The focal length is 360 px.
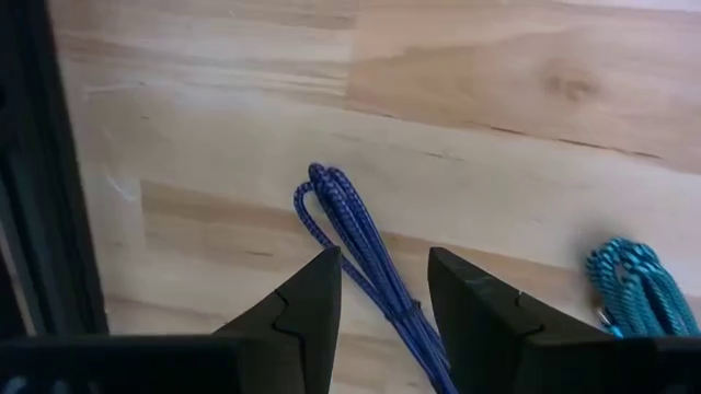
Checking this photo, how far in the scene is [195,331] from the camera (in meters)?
0.189

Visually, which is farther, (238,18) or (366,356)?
(366,356)

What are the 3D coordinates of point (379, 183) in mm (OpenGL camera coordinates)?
(10, 6, -135)

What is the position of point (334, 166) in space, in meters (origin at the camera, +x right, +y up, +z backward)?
(-0.007, 0.013, -0.135)

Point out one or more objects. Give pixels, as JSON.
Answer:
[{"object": "dark blue braided cable", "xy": [362, 257]}]

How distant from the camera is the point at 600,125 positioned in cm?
11.3

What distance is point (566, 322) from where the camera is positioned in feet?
0.203

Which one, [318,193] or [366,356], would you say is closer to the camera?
[318,193]

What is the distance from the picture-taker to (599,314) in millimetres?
133

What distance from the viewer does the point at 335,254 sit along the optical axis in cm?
9.9

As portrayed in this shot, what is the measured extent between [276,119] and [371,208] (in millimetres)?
49

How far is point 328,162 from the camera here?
13.5cm

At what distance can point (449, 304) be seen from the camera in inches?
3.43

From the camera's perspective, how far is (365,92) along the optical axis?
0.122 meters

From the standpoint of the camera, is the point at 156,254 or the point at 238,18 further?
the point at 156,254

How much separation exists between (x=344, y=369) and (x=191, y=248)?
0.097m

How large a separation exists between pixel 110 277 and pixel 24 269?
0.112 ft

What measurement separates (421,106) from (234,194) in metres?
0.084
